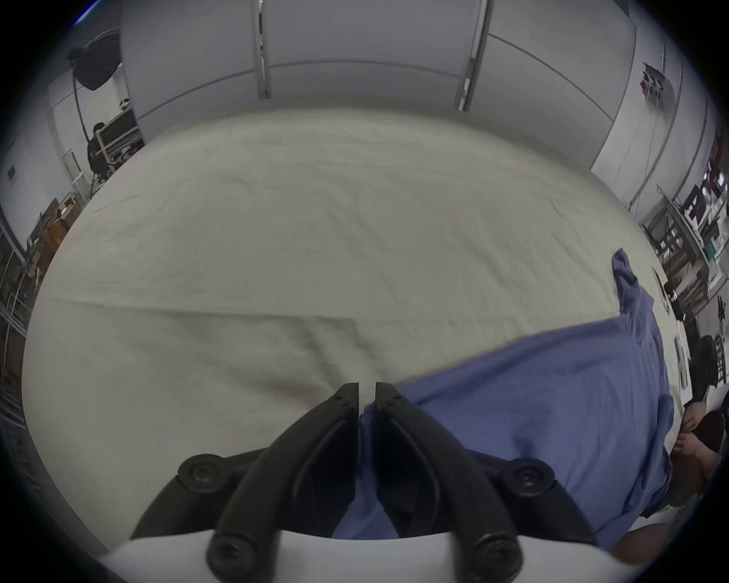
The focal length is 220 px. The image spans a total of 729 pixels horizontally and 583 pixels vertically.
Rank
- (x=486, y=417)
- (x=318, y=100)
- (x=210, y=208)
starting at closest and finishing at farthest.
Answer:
(x=486, y=417), (x=210, y=208), (x=318, y=100)

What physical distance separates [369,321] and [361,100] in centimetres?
63.2

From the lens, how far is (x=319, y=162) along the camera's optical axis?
0.252 m

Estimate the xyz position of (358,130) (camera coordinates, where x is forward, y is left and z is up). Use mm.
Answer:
(319, 11, 279)

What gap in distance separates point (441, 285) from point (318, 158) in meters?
0.229

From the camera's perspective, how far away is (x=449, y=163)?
0.919 feet

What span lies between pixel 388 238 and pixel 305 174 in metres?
0.138

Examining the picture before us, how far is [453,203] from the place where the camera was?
0.746 ft

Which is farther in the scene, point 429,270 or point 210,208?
point 210,208

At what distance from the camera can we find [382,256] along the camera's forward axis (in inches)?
7.14

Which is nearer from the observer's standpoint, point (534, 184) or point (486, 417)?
point (486, 417)

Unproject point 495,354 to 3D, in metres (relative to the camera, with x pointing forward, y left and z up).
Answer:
(0.134, -0.092, -0.044)

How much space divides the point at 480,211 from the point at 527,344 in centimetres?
16.3

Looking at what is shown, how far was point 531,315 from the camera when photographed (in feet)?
0.538

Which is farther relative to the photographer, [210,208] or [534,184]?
[534,184]

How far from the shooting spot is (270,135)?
303mm

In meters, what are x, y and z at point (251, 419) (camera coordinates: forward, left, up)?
(0.115, 0.072, -0.081)

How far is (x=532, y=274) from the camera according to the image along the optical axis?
187mm

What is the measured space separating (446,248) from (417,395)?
132 millimetres

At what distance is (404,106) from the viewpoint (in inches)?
17.99

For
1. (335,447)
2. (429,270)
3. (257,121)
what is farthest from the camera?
(257,121)

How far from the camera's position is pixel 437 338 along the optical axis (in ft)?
0.493

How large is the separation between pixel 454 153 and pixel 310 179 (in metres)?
0.245
